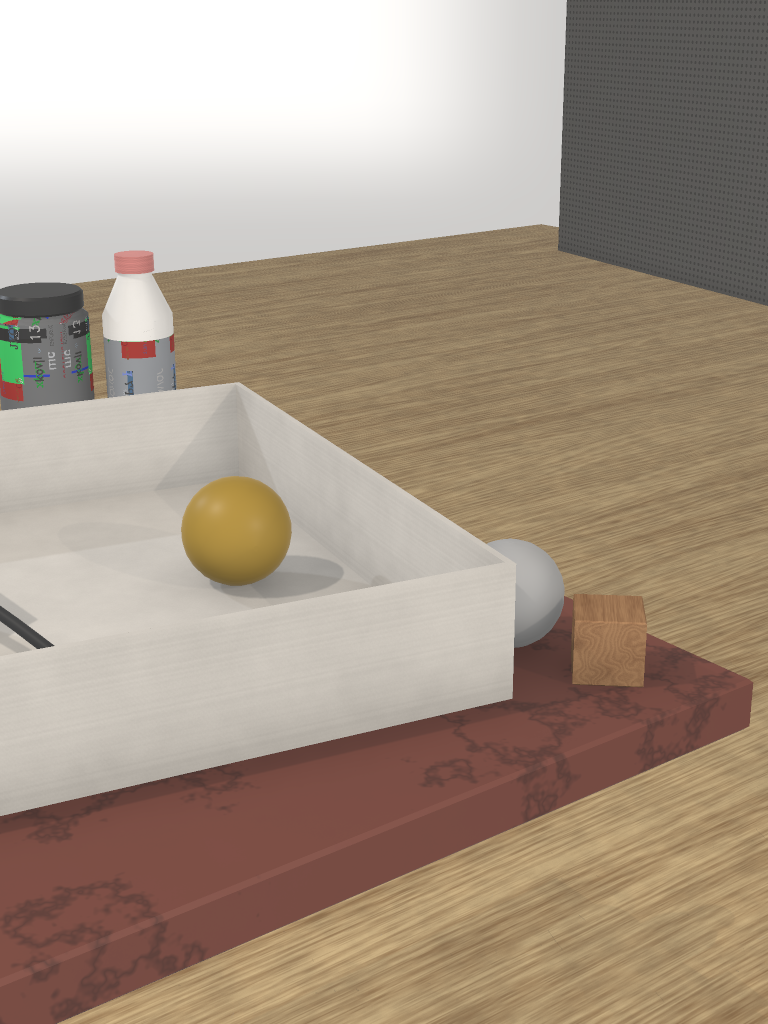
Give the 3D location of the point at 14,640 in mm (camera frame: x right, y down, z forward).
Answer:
(-207, 72, 827)

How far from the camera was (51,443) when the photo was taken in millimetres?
1027

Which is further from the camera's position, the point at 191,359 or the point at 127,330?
the point at 191,359

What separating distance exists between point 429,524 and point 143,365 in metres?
0.402

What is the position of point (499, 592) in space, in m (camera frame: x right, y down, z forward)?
(0.058, 0.040, 0.739)

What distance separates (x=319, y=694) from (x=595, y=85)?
560.9 cm

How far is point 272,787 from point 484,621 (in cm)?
13.9

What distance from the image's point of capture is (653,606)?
107.19 inches

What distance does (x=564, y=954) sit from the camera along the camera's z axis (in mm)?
1747

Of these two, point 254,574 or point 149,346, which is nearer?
point 254,574

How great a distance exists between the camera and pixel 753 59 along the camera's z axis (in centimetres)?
512.1

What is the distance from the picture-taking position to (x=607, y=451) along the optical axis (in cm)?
362.7

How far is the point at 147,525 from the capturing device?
1002mm

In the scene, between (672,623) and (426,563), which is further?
(672,623)

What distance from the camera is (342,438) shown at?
374.1 cm

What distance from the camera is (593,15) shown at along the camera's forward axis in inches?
231.75

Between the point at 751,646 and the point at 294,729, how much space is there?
6.465 ft

